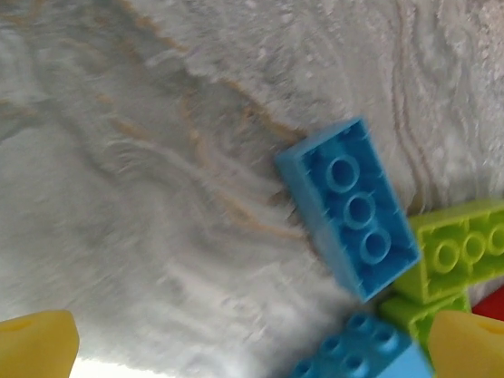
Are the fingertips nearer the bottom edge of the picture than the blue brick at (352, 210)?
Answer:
Yes.
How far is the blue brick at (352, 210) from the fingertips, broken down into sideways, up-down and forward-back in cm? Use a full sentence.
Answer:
To touch the blue brick at (352, 210), the robot must shift its gripper 3.9cm right, 0.7cm up and 5.4cm forward.
